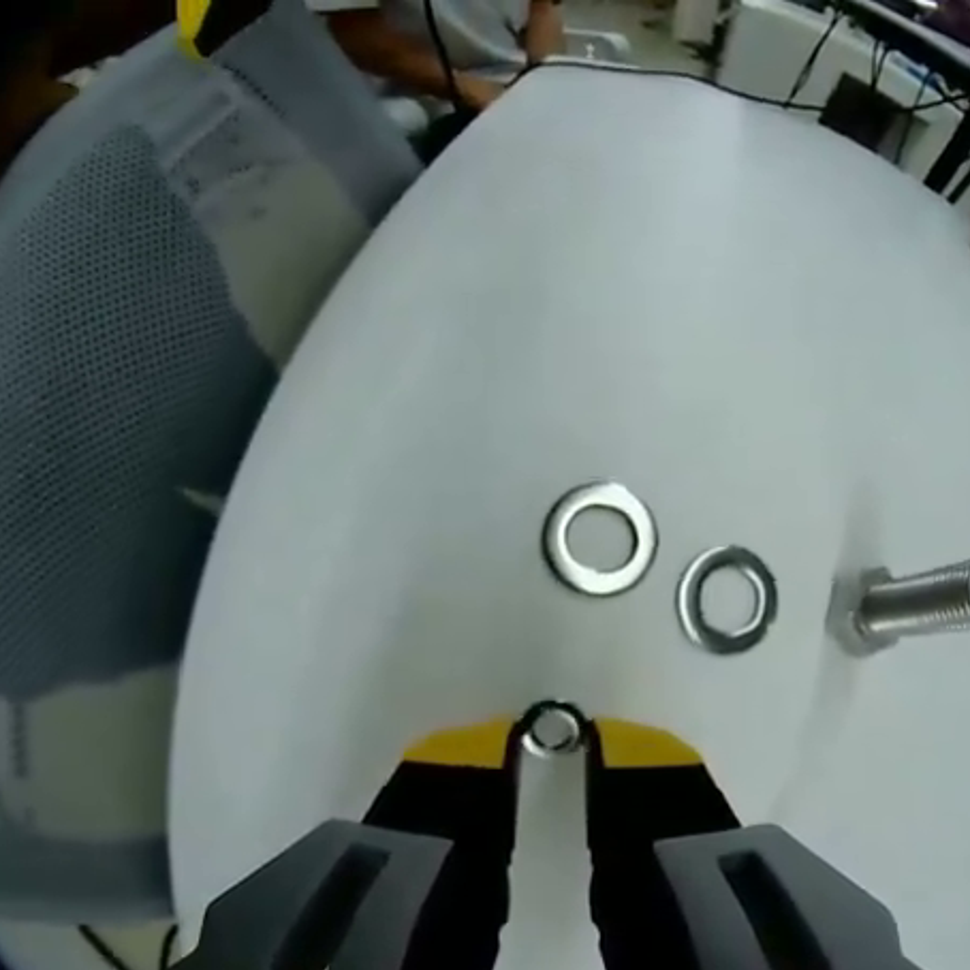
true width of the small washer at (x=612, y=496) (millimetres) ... 35
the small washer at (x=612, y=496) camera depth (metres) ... 0.142
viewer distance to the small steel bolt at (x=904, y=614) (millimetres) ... 100
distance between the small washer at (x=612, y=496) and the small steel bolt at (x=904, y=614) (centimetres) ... 10.1
